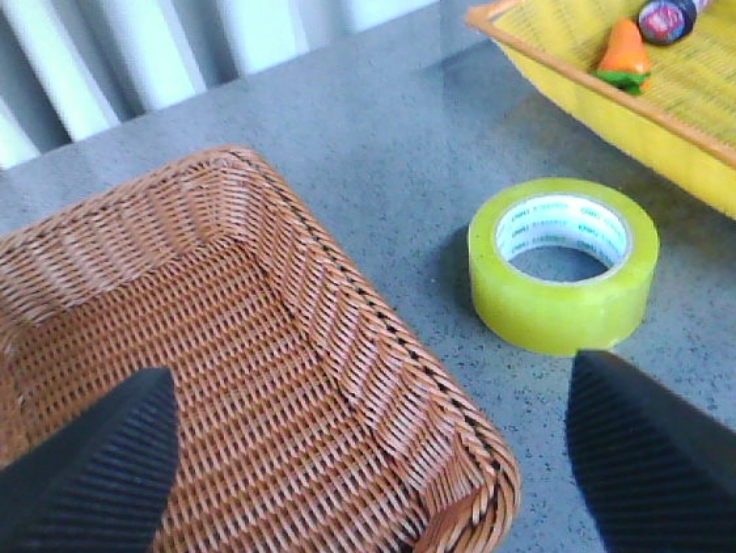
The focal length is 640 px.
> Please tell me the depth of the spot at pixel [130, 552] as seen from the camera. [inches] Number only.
3.5
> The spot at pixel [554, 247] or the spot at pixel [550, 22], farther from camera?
spot at pixel [550, 22]
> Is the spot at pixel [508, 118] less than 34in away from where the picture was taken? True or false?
True
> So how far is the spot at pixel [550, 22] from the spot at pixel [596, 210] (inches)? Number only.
9.7
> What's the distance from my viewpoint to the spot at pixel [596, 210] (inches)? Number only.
15.9
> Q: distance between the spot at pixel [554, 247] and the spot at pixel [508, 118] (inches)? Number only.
6.2
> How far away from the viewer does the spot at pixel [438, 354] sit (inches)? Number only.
15.6
